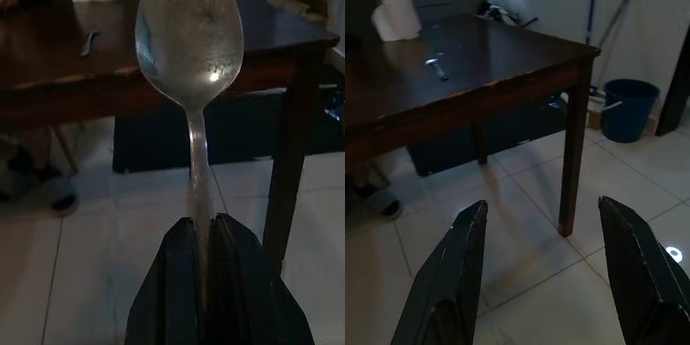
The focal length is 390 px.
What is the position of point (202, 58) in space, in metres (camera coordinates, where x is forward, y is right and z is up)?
(0.131, 0.010, 0.038)

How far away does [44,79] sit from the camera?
491mm

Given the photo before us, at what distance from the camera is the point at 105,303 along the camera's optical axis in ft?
3.226

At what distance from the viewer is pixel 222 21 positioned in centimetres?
12.8

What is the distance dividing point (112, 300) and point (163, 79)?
93.8cm

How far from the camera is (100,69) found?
0.509m

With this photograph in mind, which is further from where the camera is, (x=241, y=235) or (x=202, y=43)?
(x=202, y=43)

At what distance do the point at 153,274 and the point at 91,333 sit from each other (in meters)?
0.933

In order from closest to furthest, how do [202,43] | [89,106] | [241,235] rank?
[241,235]
[202,43]
[89,106]

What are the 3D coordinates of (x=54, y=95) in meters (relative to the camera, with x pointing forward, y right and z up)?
(0.494, -0.151, 0.099)

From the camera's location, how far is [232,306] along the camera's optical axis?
0.246 feet

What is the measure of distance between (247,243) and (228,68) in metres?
0.068

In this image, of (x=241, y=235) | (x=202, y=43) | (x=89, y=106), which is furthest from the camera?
(x=89, y=106)

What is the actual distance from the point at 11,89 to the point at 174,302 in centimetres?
46.8

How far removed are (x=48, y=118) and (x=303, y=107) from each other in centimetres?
38.9

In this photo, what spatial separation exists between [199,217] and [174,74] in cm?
5.5

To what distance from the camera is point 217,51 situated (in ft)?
0.426

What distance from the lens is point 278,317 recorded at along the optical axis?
0.229ft

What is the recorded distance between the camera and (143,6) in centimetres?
13.4

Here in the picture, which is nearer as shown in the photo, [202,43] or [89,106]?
[202,43]

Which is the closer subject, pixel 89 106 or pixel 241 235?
pixel 241 235

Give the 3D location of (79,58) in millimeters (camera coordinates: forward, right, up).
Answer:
(548, -133, 161)

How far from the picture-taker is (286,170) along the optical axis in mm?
707
